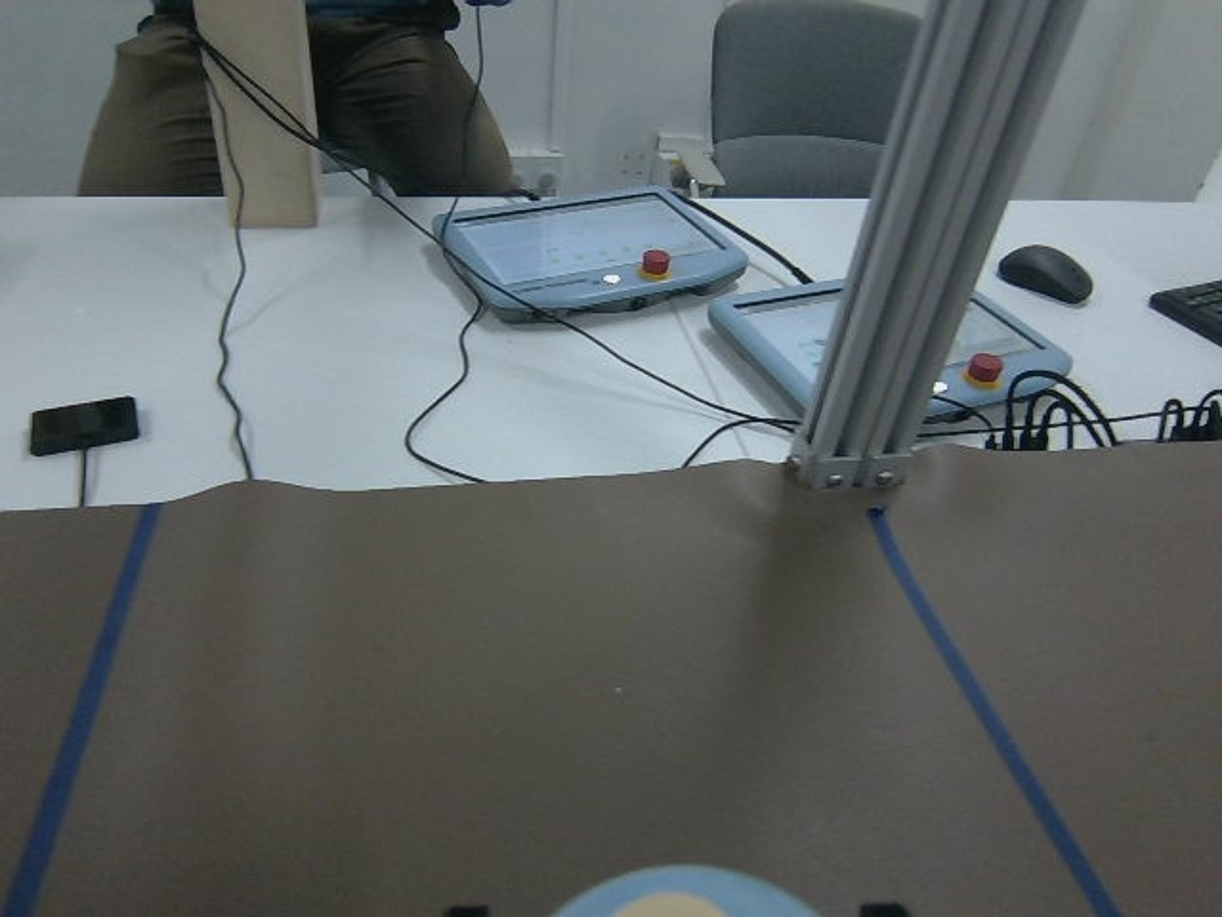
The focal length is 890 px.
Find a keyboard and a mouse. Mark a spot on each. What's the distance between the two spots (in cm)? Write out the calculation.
Keyboard: pixel (1194, 306), depth ≈ 97.7 cm
Mouse: pixel (1045, 270), depth ≈ 99.8 cm
Gap across the image ≈ 16.2 cm
Depth gap = 99.8 - 97.7 = 2.1 cm
Distance = √(gap across the image² + depth gap²) = √(16.2² + 2.1²) = 16.3 cm
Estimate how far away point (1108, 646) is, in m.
0.451
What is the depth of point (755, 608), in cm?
45.1
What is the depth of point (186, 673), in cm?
39.2
